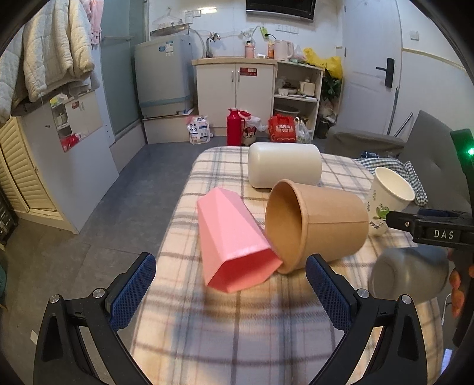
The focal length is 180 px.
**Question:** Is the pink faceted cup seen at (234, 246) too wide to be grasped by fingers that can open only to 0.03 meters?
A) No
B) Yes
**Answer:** B

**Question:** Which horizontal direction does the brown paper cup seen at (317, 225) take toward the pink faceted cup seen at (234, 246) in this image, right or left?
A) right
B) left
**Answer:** B

